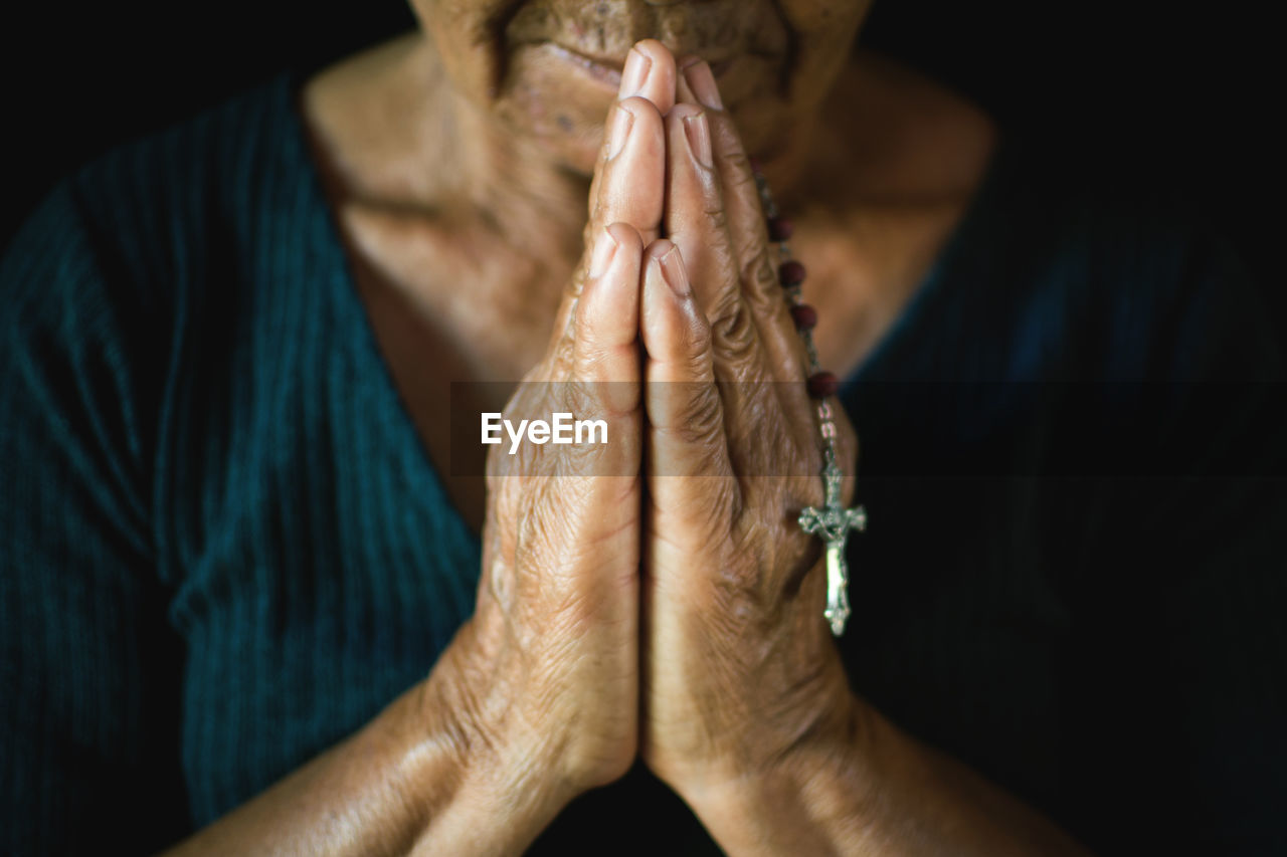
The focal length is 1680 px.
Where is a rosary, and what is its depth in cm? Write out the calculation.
Pixel: (817, 388)
Edges: (756, 168), (841, 631)
Apparent size = √((841 - 756)² + (631 - 168)²) = 471 px
True size ≈ 11.5 cm
Distance = focal length · true size / apparent size = 1680 · 11.5 / 471 = 41.0 cm
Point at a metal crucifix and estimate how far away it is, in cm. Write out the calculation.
Pixel: (836, 542)
Edges: (831, 456), (838, 636)
Apparent size = √((838 - 831)² + (636 - 456)²) = 180 px
True size ≈ 4.4 cm
Distance = focal length · true size / apparent size = 1680 · 4.4 / 180 = 41.1 cm
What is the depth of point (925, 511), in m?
0.508
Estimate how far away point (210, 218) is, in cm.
48.6
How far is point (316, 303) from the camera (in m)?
0.476
